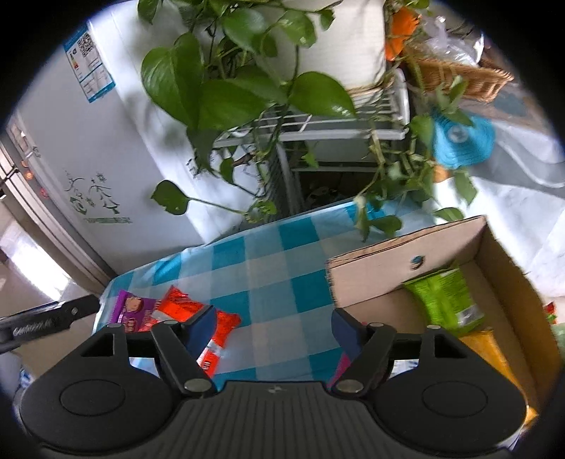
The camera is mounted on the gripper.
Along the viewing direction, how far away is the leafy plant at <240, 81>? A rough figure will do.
Somewhere near 21 cm.

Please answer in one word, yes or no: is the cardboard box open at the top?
Yes

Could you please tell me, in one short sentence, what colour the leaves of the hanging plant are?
The leaves are green.

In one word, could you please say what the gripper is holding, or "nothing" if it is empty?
Nothing

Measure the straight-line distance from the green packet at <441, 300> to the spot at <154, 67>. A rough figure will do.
Somewhere around 35 cm.

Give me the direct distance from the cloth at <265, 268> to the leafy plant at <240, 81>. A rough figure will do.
Straight line: 24 cm.

